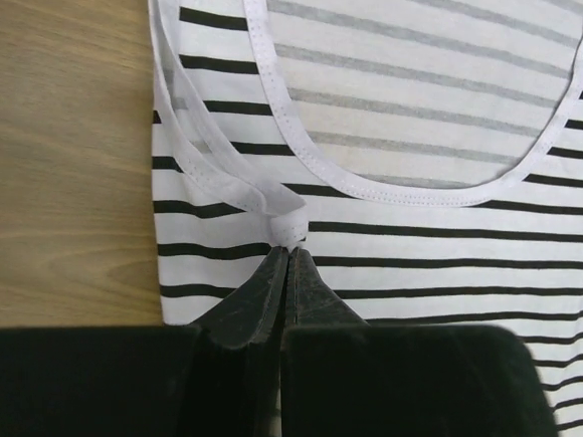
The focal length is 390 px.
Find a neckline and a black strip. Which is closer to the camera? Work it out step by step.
Neckline: at (358, 187), depth ≈ 19.8 cm
Black strip: at (188, 15), depth ≈ 15.7 cm
Compare the depths: 15.7 < 19.8
Closer to the camera: black strip
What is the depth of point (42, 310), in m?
0.172
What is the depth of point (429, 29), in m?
0.193
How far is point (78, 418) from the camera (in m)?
0.029
